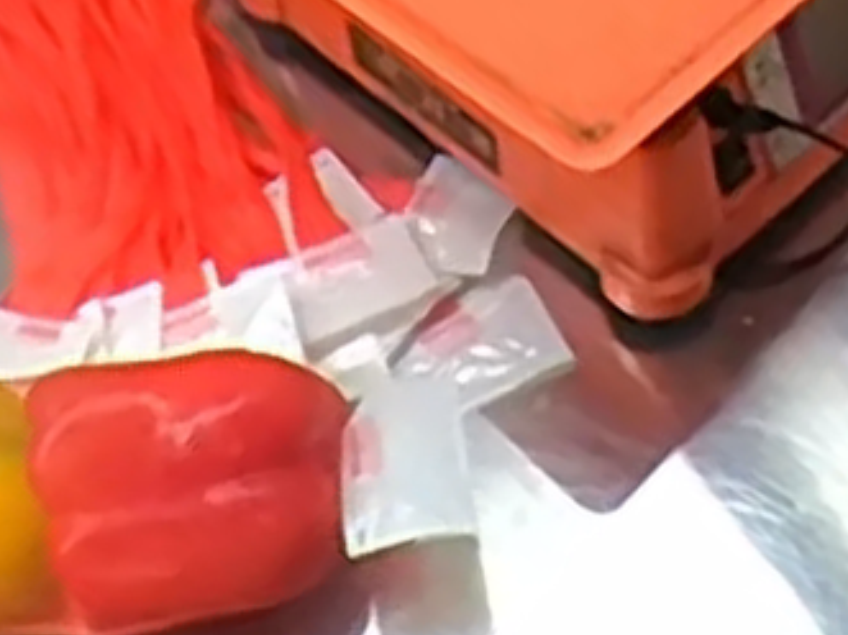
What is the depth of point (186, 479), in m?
0.508
